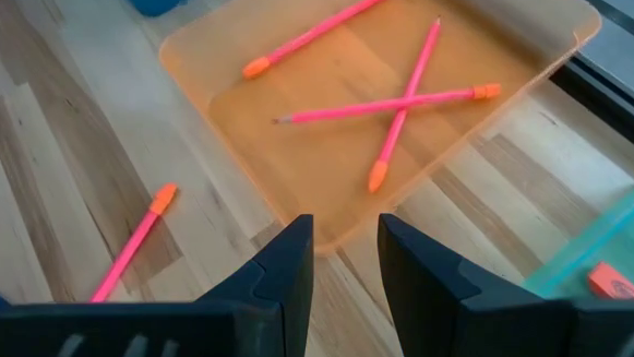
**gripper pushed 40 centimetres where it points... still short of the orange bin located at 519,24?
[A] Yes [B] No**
B

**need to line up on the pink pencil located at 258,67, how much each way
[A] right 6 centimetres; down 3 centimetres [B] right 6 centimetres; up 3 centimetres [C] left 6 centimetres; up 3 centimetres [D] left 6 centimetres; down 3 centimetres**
C

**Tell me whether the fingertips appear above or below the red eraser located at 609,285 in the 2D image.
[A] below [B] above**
B

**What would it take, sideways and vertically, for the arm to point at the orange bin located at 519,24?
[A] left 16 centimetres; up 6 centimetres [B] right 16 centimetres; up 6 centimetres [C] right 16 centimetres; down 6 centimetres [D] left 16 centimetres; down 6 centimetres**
B

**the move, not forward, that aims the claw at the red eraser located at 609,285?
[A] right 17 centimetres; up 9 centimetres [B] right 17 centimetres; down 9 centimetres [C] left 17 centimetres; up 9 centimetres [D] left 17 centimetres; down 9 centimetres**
B

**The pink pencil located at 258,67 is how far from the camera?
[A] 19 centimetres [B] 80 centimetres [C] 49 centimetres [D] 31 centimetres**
D

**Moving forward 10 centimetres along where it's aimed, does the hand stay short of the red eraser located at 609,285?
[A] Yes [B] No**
B

